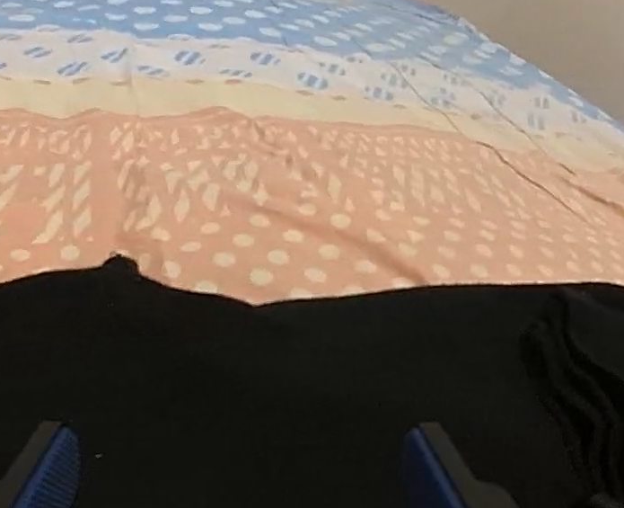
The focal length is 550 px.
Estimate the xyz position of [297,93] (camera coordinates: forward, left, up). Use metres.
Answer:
(0.458, 0.010, 0.137)

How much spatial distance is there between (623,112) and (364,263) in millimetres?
1682

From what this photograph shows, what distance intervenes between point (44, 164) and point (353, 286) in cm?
19.5

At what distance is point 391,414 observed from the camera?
17.1cm

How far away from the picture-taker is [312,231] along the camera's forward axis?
10.41 inches

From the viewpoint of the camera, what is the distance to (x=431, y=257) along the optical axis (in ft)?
0.87

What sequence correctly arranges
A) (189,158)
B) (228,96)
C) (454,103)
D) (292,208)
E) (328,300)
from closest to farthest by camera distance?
(328,300) → (292,208) → (189,158) → (228,96) → (454,103)

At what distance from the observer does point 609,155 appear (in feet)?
1.87

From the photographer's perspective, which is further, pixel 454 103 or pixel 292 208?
pixel 454 103

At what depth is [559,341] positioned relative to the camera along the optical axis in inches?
8.11

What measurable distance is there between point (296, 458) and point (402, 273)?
4.54 inches

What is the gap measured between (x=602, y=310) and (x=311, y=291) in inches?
5.20

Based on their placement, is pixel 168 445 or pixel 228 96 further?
pixel 228 96

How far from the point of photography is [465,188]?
356 mm

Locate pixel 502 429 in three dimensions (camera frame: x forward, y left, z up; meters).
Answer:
(0.176, -0.067, -0.059)

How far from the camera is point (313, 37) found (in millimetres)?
646

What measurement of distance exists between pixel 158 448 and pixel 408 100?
446mm

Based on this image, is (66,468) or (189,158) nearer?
(66,468)

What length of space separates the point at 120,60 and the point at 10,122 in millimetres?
157

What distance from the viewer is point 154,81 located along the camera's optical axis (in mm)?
420

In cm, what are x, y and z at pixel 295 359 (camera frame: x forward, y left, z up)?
(17.8, 0.5, -3.4)

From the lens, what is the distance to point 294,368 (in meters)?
0.18

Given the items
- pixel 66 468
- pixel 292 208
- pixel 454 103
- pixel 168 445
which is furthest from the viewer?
pixel 454 103
